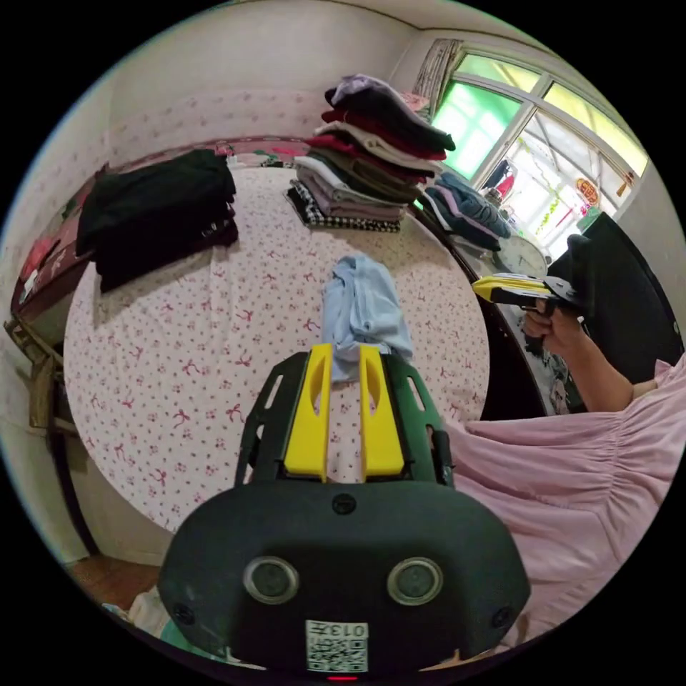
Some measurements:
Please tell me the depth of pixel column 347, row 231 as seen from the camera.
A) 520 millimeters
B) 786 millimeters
A
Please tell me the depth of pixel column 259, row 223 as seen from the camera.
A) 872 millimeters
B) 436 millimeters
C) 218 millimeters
B
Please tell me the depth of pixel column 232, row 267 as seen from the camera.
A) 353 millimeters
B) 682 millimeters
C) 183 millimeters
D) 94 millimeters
A
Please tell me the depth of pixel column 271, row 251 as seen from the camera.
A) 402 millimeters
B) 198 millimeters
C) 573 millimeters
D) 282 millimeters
A
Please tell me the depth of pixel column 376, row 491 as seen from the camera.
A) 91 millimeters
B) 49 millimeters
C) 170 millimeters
B
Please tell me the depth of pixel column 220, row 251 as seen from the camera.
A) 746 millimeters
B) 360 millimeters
B
